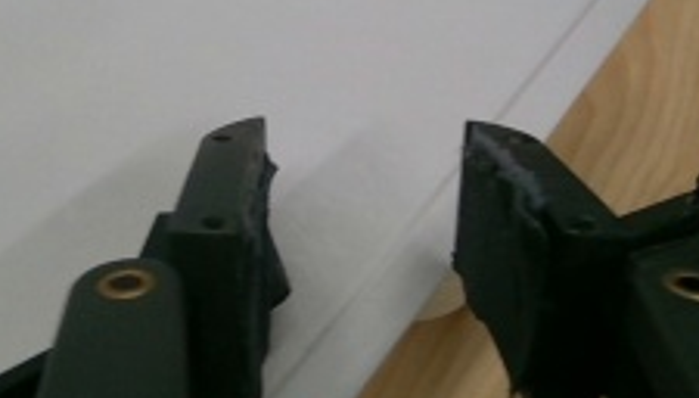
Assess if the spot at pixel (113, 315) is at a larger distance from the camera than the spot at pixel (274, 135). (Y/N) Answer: N
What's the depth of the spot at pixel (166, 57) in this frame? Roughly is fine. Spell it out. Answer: one hundred twenty-two millimetres
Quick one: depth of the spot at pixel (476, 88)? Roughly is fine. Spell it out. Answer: one hundred thirty-eight millimetres
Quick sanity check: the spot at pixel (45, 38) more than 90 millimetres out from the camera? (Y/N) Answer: Y
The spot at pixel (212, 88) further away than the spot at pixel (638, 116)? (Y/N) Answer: N
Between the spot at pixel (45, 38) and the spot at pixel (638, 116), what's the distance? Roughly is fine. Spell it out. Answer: three hundred sixty millimetres
